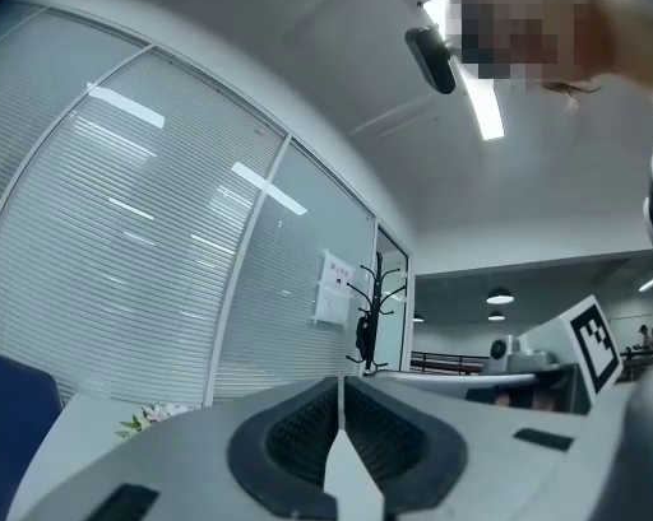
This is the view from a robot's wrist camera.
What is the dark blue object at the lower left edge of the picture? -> Apparently the back of a chair.
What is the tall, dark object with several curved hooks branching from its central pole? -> It is a coat rack.
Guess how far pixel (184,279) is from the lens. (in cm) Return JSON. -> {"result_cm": 69}
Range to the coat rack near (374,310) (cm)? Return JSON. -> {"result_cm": 111}
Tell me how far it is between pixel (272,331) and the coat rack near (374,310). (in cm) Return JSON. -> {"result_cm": 60}
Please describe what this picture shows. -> The picture shows a wide-angle view from a gripper with dark, textured fingers over a pale surface in an office-like room, with glass partitions and blinds behind it.
